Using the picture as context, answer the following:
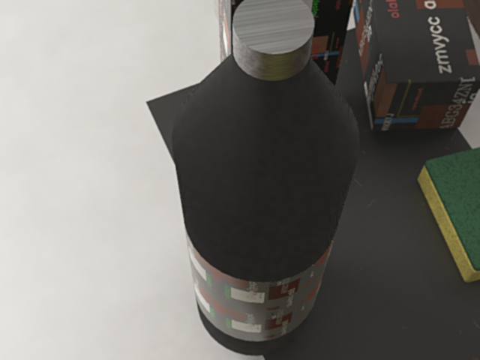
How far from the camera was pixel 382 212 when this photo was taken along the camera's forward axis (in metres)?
0.564

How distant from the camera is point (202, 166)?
0.302 m

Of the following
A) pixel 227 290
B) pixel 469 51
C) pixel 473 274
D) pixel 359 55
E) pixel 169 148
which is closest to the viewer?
pixel 227 290

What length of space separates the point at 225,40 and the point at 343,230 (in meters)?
0.182

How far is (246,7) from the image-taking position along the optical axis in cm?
25.9

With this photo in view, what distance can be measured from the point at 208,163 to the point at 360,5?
1.259 ft

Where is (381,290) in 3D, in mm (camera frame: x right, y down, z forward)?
(108, 85, 532)

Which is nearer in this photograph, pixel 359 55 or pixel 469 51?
pixel 469 51

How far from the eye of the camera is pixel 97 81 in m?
0.627

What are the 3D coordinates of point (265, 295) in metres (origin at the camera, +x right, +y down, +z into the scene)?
(0.014, 0.065, 0.391)

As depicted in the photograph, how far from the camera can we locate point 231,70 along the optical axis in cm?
27.7

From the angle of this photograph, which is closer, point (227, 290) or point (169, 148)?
point (227, 290)

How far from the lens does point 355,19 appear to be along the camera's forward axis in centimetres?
65.6

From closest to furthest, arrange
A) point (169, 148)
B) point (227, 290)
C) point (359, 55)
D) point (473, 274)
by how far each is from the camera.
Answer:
point (227, 290), point (473, 274), point (169, 148), point (359, 55)

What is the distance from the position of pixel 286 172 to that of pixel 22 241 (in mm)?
328

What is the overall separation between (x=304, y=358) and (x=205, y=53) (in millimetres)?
293

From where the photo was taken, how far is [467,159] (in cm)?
55.3

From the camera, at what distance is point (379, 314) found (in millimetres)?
523

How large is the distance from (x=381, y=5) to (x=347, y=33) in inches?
3.01

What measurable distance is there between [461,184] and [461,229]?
0.039 meters

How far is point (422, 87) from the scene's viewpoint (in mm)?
548

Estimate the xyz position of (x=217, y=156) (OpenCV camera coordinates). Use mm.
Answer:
(-10, -10, 294)

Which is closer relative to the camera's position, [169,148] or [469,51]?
[469,51]
